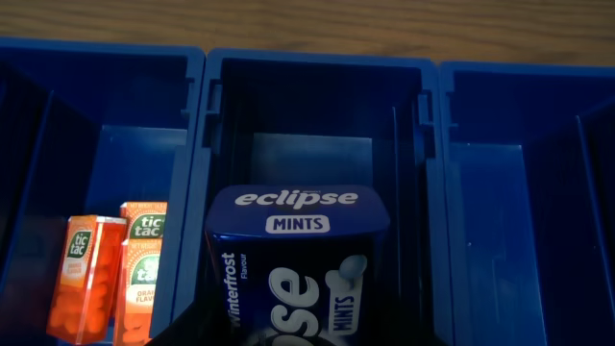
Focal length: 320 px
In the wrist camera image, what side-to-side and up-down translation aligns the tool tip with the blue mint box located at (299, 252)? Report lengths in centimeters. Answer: left by 0.1 cm; up by 3.1 cm
